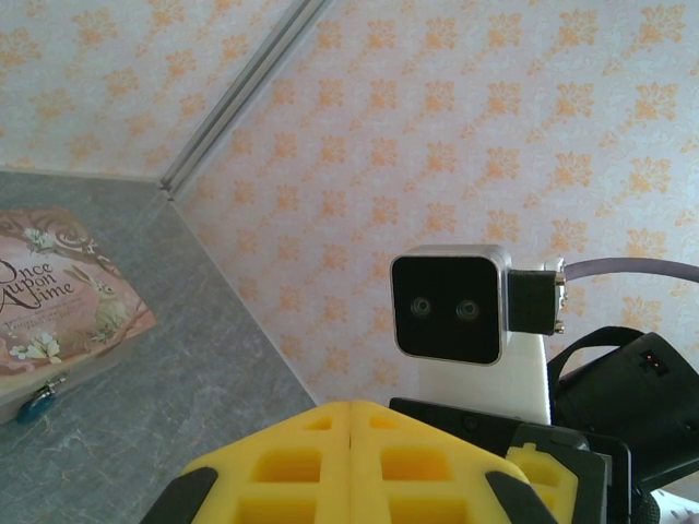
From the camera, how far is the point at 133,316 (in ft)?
1.51

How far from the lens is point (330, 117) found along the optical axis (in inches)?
29.05

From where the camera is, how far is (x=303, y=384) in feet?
2.38

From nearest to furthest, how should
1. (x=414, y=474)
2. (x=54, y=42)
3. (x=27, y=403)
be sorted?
(x=414, y=474), (x=27, y=403), (x=54, y=42)

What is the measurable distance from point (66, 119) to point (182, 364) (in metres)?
0.39

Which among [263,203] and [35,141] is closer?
[35,141]

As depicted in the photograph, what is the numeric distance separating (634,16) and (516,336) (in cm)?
61.6

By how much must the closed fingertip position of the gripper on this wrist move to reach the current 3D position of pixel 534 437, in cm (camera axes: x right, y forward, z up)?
(6.0, 4.4, -2.1)

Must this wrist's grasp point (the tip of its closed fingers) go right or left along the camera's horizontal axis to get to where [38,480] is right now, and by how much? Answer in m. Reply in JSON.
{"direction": "left", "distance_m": 0.272}

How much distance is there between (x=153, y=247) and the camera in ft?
2.25

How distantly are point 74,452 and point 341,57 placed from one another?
66.3cm

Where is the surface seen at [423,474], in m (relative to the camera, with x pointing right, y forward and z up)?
(0.013, 0.072, -0.035)

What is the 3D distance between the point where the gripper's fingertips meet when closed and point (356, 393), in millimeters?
709

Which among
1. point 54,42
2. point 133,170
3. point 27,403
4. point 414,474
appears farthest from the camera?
point 133,170

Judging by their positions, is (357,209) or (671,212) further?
(357,209)

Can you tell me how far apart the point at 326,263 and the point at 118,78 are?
1.400 ft

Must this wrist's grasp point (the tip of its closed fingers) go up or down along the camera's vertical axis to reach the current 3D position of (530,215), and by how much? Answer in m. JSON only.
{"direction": "up", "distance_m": 0.105}

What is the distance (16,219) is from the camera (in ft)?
1.42

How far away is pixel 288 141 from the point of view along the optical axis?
2.544ft

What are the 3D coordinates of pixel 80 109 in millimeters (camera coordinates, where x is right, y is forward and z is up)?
(-379, 611, 220)

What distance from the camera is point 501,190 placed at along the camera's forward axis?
0.64 metres

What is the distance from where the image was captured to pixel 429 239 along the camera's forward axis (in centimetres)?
69.4

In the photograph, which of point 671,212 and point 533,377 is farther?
point 671,212

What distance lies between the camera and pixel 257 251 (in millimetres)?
828

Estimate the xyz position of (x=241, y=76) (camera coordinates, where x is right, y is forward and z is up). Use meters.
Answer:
(-0.183, 0.766, 0.334)

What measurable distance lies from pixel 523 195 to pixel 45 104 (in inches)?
26.65

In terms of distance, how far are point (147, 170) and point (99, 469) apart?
22.00 inches
